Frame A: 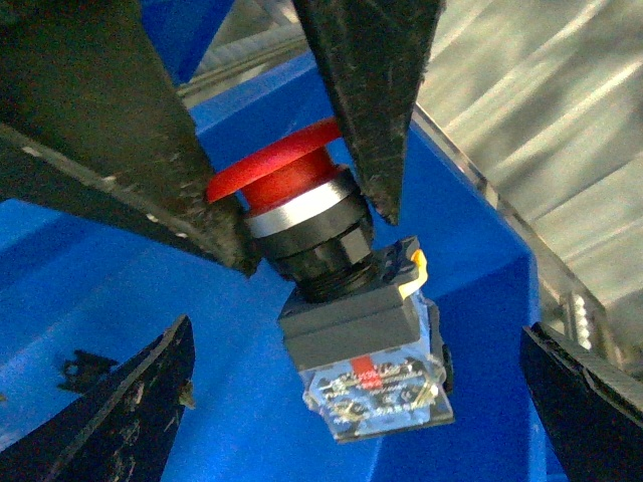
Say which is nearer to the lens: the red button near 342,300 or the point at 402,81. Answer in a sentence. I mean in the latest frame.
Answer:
The nearer one is the point at 402,81.
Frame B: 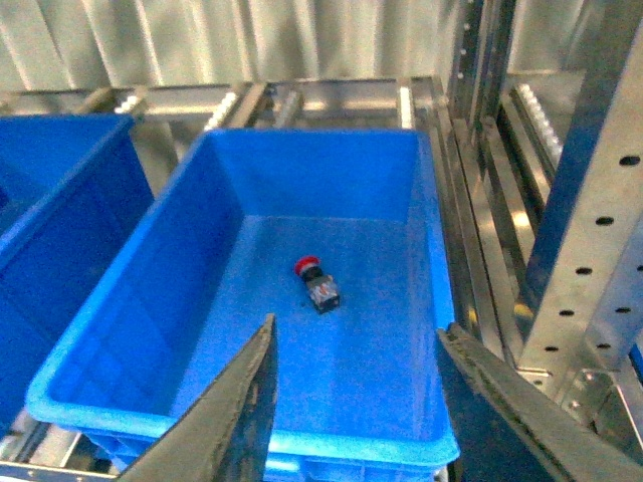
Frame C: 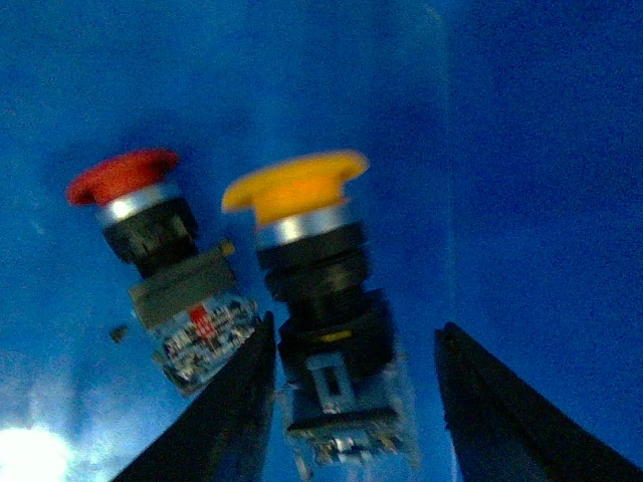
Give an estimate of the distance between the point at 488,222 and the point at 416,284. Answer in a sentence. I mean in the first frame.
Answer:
The distance is about 47.8 centimetres.
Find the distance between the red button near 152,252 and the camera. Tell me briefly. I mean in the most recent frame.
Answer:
Maybe 12.1 centimetres.
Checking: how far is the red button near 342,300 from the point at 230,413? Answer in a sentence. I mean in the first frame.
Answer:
The distance is about 30.1 centimetres.
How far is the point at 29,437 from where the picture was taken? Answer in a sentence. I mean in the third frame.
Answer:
That's 12.2 centimetres.
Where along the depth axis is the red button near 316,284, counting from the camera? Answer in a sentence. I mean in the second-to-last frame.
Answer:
I'd say 55.9 centimetres.
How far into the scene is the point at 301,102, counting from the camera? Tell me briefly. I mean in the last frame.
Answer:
17.1 centimetres from the camera.
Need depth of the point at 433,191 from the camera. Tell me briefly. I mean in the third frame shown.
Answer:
Roughly 18.7 centimetres from the viewpoint.
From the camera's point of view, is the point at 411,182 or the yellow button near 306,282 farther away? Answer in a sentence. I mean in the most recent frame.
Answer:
The farther one is the point at 411,182.
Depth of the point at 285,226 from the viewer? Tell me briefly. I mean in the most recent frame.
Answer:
Approximately 9.9 centimetres.
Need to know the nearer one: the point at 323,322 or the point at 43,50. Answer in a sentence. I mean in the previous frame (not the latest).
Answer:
The nearer one is the point at 323,322.
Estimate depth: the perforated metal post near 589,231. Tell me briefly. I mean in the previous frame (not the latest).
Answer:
29.5 centimetres or so.
